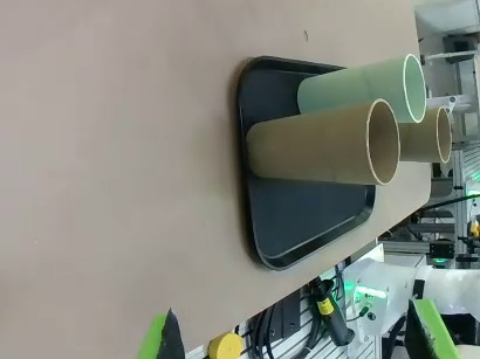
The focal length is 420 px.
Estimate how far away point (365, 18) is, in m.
0.79
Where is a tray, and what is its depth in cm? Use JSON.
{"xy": [293, 216], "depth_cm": 56.0}
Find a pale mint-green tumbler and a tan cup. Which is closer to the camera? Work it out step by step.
Pale mint-green tumbler: pixel (393, 80), depth ~ 47.8 cm
Tan cup: pixel (347, 144), depth ~ 39.2 cm
Comparison: 39.2 < 47.8
Closer: tan cup
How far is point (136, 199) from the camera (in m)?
0.37
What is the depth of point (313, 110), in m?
0.56
